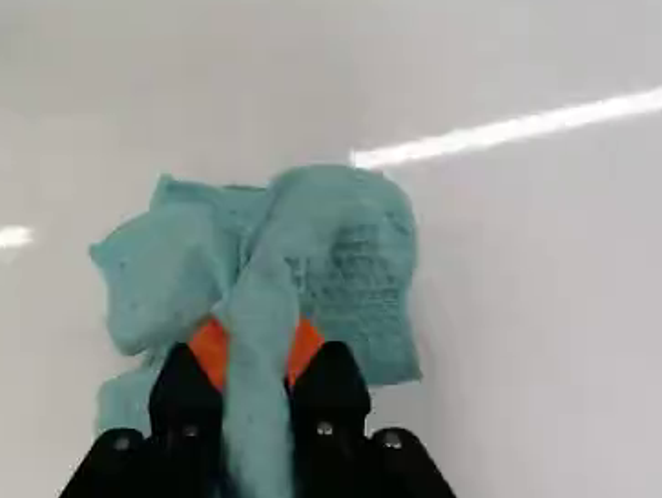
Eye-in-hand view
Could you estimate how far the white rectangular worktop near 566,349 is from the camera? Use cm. 28.4
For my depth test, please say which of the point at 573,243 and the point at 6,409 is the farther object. point at 573,243
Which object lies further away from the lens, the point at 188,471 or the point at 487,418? point at 487,418
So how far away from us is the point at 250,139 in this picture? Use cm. 29.5
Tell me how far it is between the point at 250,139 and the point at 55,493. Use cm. 24.6
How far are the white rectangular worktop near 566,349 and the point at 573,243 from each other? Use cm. 6.6
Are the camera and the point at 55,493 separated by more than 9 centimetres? Yes.
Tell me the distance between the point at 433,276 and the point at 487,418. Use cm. 8.6
